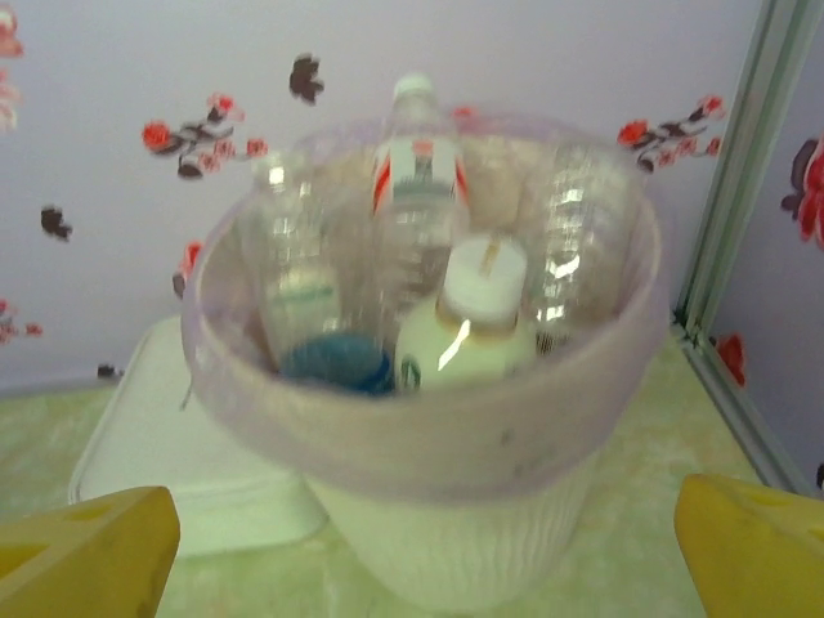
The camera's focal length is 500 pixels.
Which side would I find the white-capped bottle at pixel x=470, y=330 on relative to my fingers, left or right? Right
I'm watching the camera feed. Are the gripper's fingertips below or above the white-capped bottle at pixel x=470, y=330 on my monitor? Below
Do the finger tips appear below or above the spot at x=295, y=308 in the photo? Below
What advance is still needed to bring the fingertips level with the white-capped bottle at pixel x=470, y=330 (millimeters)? ~106 mm
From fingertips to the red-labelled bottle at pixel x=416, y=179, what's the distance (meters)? ~0.253 m
